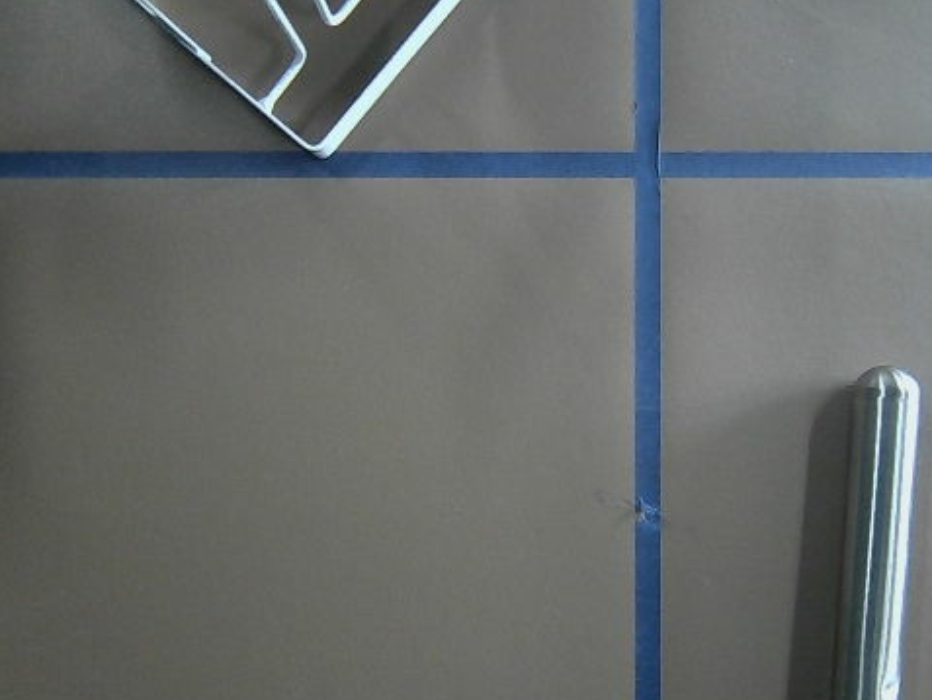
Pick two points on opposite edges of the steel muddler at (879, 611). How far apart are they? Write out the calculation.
Physical span ≈ 2.3 cm
Edges: (841, 608), (905, 614)
Span in pixels = √((905 − 841)² + (614 − 608)²) = 64 px
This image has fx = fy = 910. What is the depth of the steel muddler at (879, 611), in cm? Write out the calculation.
Distance = focal length × physical span ÷ span in pixels = 910 × 2.3 ÷ 64 = 32.7 cm
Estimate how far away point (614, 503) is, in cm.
34.8
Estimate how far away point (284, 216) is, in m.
0.34
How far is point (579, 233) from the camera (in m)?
0.34
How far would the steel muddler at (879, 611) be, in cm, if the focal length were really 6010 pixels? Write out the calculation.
Distance = focal length × physical span ÷ span in pixels = 6010 × 2.3 ÷ 64 = 216.0 cm
